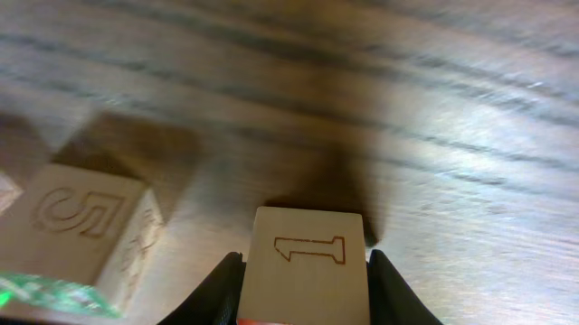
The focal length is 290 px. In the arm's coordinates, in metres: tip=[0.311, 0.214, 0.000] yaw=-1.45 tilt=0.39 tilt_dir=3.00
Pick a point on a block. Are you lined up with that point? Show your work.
Block: pixel (304, 289)
Spot straight below the gripper: (289, 240)
Gap right in the picture ≈ 0.005 m
Gap up in the picture ≈ 0.019 m (as if seen from straight overhead; perspective puts the point's pixel below the landing spot)
Picture right, in the arm's axes = (cos(yaw), sin(yaw)) = (cos(-1.45), sin(-1.45)) = (0.121, -0.993)
Picture up, in the arm's axes = (-sin(yaw), cos(yaw)) = (0.993, 0.121)
Move = gap right × picture right + gap up × picture up = 0.005 × (0.121, -0.993) + 0.019 × (0.993, 0.121) = (0.019, -0.003) m
Goal = tip + move = (0.311, 0.214) + (0.019, -0.003) = (0.330, 0.211) m
Length of the move = √(0.019² + (-0.003)²) = 0.019 m
Lined up (within 0.02 m)? 0.019 < 0.02, so yes
